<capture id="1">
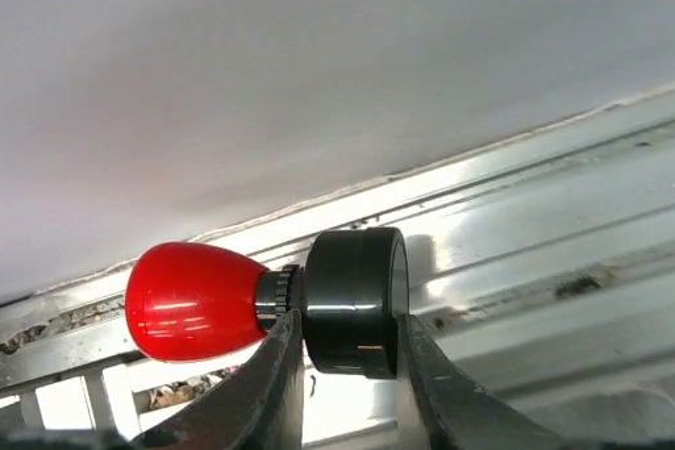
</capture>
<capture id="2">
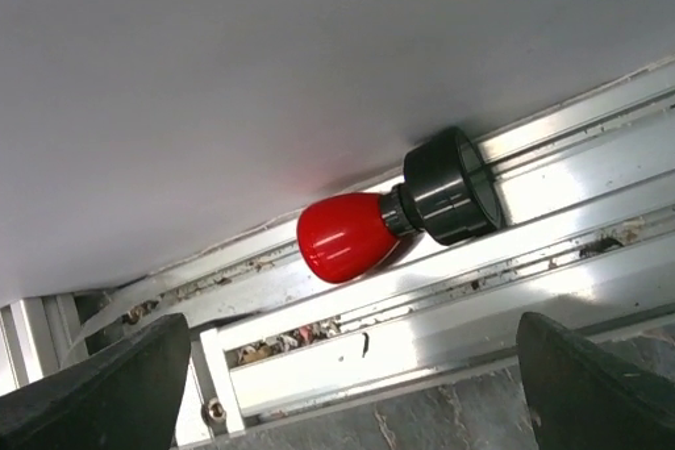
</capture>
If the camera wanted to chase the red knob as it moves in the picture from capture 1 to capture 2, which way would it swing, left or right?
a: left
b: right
b
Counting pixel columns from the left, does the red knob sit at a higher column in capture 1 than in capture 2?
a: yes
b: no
b
